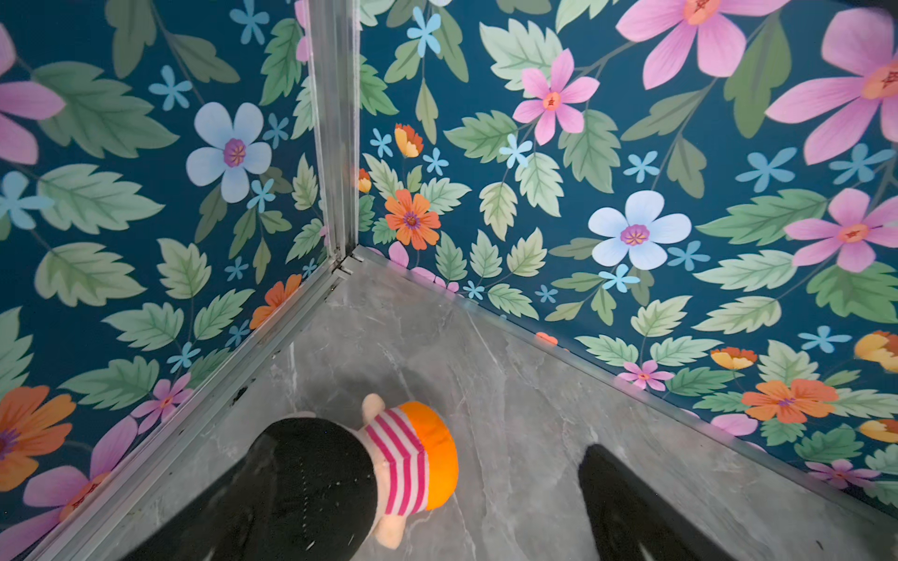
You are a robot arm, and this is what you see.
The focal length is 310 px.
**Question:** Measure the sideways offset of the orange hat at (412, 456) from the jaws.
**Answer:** Left: 0.7 inches

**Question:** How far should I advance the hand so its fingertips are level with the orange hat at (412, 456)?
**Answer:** 4.3 inches

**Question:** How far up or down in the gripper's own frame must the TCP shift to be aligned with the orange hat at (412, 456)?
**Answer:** Down: 5.9 inches

